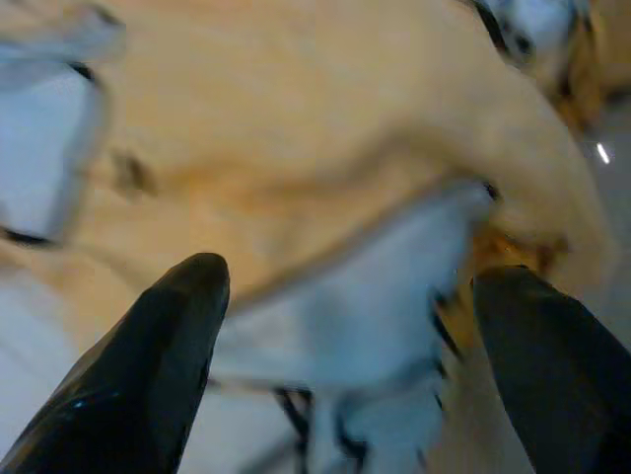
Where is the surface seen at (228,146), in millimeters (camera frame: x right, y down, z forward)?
(-42, -42, 185)

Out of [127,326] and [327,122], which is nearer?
[127,326]

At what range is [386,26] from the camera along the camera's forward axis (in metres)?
0.195

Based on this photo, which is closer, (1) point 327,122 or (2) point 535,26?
(1) point 327,122

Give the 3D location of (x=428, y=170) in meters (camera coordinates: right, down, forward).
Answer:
(0.054, -0.034, 0.203)

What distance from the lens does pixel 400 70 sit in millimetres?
189

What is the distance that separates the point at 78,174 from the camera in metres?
0.191

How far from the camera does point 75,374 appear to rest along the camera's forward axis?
0.204 feet

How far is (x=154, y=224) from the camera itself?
0.597 ft

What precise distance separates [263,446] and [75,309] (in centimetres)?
10.4

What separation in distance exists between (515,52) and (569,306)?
200 millimetres

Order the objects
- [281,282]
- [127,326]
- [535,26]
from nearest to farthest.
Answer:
[127,326]
[281,282]
[535,26]

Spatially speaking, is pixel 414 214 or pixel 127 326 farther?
pixel 414 214

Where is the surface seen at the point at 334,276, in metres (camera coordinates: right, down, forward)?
(0.007, 0.017, 0.186)

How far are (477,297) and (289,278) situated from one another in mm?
94

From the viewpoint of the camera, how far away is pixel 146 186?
185 millimetres

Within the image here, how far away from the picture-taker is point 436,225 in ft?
0.696

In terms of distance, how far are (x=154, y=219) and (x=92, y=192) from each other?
35 mm

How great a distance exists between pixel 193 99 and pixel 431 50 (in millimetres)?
116

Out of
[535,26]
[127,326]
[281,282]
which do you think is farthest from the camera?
[535,26]

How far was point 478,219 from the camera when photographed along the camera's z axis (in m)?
0.232

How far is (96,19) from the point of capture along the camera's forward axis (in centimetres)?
23.0
